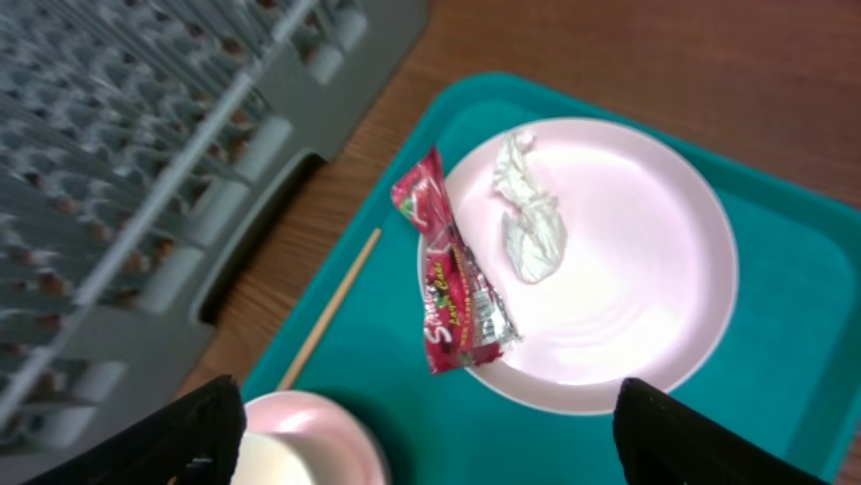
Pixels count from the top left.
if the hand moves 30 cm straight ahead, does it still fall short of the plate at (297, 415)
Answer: No.
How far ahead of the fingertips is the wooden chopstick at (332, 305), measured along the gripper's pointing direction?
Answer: About 7.5 in along the axis.
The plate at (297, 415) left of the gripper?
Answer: Yes.
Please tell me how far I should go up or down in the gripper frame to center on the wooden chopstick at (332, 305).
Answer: Shift 3.9 in down.
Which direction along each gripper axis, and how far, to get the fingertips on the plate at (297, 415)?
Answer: Move the gripper 3.0 in left, 5.0 in down and 4.6 in forward.
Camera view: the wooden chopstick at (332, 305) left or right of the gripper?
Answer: From what I can see, left.
